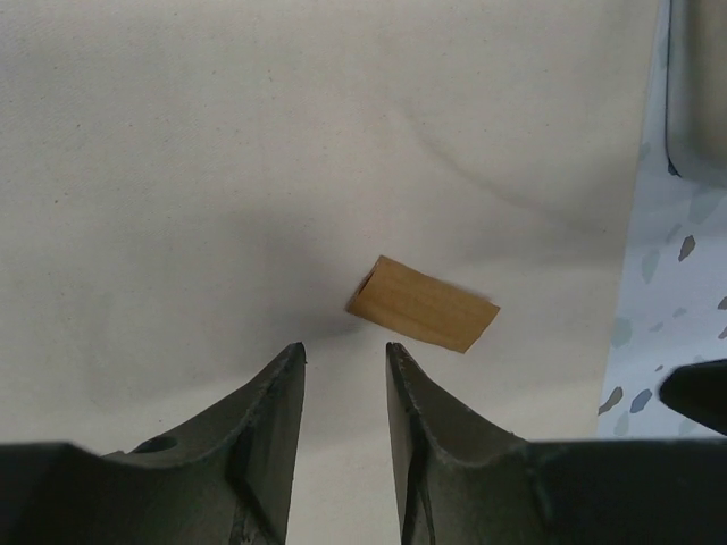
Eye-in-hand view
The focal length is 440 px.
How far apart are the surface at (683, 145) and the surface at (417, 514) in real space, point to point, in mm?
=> Estimated: 190 mm.
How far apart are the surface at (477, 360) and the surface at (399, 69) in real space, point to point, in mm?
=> Estimated: 117 mm.
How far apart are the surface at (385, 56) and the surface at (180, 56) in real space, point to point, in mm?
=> Estimated: 58 mm.
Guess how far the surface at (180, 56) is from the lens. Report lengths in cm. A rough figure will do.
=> I'd estimate 12 cm.
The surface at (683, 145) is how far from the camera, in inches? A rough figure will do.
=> The surface at (683, 145) sits about 7 in away.
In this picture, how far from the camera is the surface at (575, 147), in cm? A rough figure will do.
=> It's 16 cm away.
